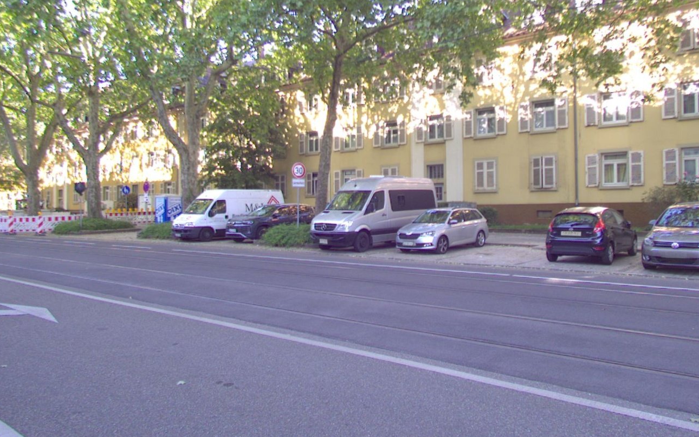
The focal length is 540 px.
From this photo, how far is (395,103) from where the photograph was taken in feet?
111

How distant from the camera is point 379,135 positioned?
3468 centimetres

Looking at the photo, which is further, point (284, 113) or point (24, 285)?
point (284, 113)

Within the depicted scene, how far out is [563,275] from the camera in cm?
1147

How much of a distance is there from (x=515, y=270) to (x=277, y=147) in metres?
27.7

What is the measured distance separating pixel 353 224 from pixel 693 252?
992cm

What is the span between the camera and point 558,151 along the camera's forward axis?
27.1 m

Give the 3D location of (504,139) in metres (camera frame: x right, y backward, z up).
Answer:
(8.52, -28.99, 4.21)

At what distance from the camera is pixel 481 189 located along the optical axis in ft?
98.1

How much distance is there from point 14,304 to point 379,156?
27434mm

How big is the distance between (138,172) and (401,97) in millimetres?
31634

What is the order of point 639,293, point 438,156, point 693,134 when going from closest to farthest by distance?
1. point 639,293
2. point 693,134
3. point 438,156

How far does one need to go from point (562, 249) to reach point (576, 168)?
45.7 feet

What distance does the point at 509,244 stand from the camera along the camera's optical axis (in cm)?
1976

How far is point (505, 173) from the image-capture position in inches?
1143

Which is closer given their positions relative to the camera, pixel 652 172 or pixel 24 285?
pixel 24 285

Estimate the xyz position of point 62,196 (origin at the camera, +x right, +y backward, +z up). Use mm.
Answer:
(-33686, -65424, 2595)

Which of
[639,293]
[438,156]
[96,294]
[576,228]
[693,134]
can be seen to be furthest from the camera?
[438,156]

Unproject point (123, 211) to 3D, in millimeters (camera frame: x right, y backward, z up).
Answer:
(-20588, -50494, 702)

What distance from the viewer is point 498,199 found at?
29.3 m

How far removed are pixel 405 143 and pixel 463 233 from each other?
15.8 metres

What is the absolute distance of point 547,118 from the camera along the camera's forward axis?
90.7ft

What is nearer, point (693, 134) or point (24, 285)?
point (24, 285)
